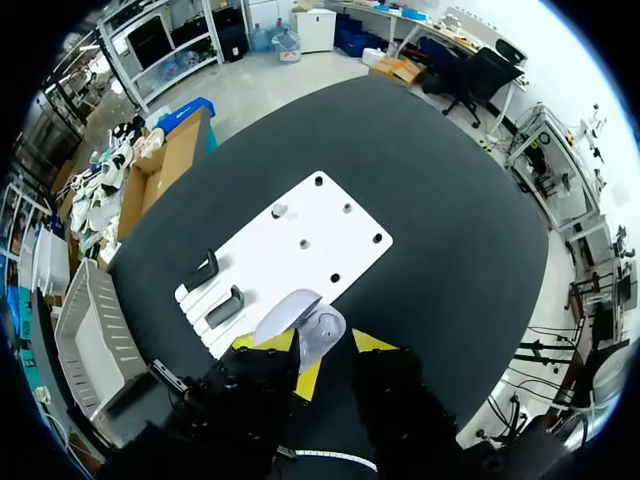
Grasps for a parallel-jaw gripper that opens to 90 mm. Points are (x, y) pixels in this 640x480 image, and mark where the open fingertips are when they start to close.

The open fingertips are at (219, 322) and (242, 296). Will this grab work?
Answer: No

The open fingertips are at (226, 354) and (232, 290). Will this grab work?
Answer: No

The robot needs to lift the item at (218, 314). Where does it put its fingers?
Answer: [[221, 297], [240, 322]]

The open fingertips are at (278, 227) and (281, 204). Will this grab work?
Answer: Yes

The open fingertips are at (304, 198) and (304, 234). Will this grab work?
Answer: No

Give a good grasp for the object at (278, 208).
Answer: [[271, 216], [293, 214]]

